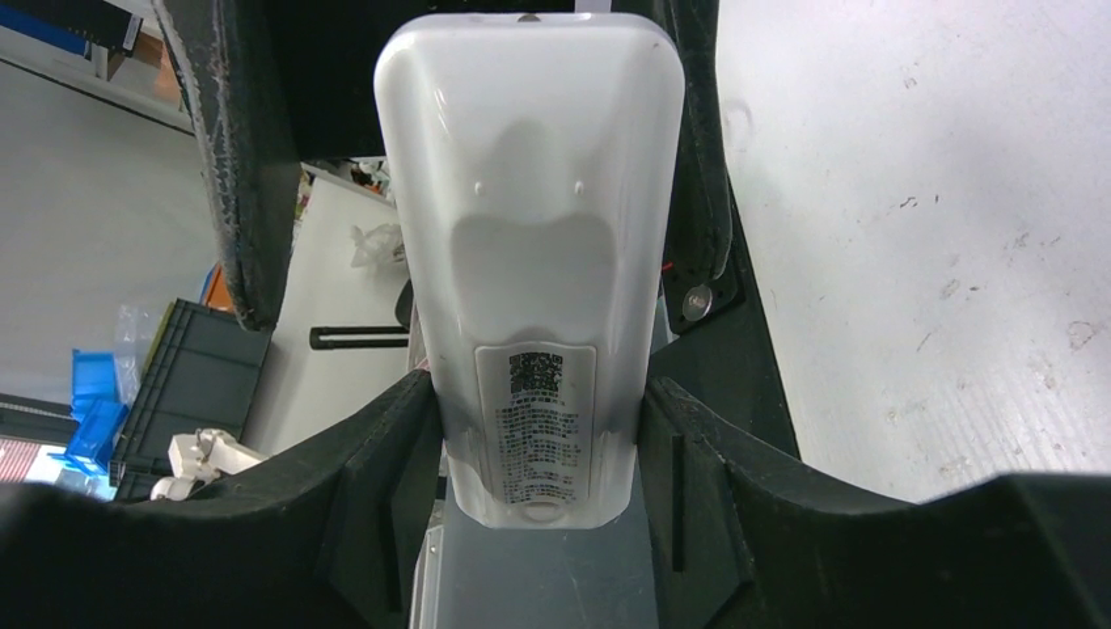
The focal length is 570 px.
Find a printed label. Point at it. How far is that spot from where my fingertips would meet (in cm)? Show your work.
Where the fingertips would meet: at (539, 383), depth ≈ 14.9 cm
Printed label: at (537, 426), depth ≈ 12.5 cm
Ahead = object depth − fingertip depth = 12.5 − 14.9 = -2.4 cm
Right of the fingertips ≈ 0.0 cm
Down from the fingertips ≈ 0.7 cm
Distance = √(ahead² + right² + down²) = √((-2.4)² + 0.0² + 0.7²) = 2.5 cm
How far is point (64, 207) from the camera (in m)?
2.230
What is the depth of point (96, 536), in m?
0.039
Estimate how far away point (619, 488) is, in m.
0.144
